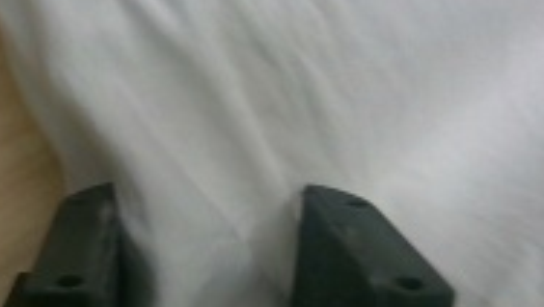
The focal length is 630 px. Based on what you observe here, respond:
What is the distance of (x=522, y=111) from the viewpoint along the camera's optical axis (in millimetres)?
131

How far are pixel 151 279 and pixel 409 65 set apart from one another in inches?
2.60

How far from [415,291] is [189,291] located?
0.107 feet

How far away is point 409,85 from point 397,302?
6.0 cm

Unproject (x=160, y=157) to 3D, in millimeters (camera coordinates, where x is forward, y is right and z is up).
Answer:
(101, -18, -1)

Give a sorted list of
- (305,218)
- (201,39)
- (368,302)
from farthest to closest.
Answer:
(201,39), (305,218), (368,302)

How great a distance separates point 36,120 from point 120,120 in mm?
19

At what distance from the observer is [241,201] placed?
0.101 metres

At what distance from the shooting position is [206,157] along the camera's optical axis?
0.104 m

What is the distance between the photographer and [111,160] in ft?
0.323

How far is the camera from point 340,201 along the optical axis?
0.097 metres

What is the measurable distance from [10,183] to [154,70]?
0.035m

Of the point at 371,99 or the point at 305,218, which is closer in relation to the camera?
the point at 305,218

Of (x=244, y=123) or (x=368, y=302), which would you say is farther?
(x=244, y=123)

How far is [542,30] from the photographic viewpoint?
5.73 inches

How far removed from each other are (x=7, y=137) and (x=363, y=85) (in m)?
0.068

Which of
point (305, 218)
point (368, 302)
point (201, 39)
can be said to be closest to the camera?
point (368, 302)

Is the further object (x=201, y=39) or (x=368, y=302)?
(x=201, y=39)

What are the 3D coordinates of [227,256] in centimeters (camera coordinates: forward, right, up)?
(9.5, -0.7, -1.6)

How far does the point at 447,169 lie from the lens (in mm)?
117

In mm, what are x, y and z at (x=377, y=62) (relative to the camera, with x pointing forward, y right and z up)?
(125, 19, 17)

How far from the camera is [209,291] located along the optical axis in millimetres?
92

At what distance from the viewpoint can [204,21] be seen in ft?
0.390
